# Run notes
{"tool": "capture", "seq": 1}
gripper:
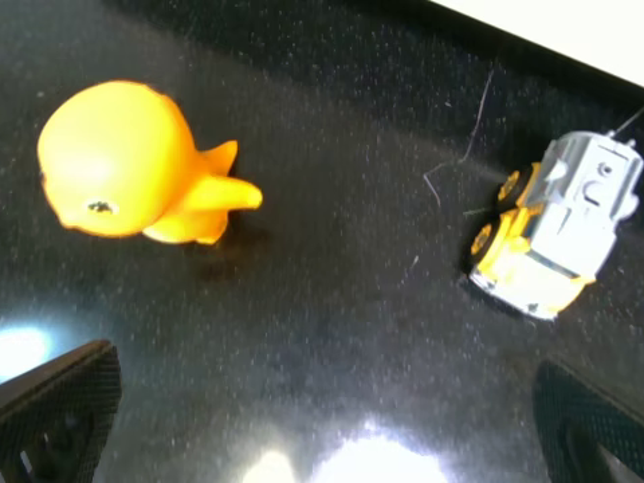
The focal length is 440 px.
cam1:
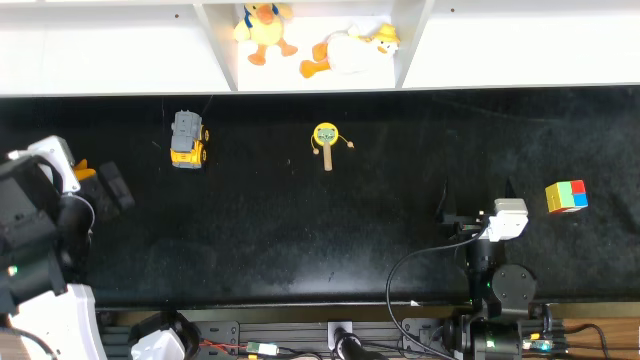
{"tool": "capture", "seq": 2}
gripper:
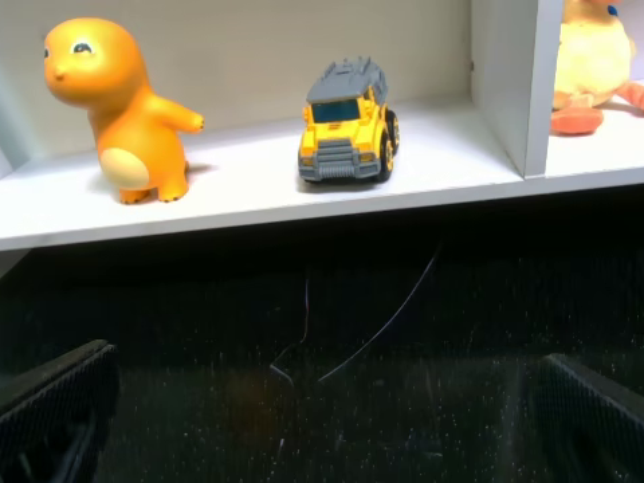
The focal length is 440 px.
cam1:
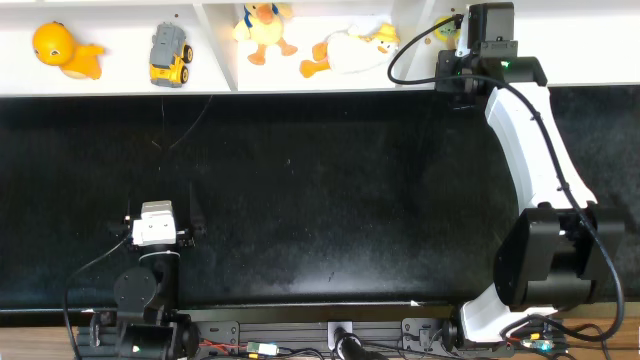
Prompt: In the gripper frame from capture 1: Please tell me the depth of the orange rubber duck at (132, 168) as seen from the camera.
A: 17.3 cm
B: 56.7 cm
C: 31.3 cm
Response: A

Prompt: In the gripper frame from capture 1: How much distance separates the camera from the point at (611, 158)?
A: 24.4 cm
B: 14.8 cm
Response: A

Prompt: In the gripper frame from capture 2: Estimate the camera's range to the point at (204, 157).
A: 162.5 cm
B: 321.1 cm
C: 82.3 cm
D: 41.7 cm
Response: D

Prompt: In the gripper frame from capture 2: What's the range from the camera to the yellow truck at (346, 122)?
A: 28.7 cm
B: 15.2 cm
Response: A

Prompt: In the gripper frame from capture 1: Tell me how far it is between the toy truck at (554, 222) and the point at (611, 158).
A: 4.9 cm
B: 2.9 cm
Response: A

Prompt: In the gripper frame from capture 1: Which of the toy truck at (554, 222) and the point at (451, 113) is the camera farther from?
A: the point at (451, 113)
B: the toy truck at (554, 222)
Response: A

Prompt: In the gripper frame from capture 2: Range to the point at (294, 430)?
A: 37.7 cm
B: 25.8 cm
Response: B

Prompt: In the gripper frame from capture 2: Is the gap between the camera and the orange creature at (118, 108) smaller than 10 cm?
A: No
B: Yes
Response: A

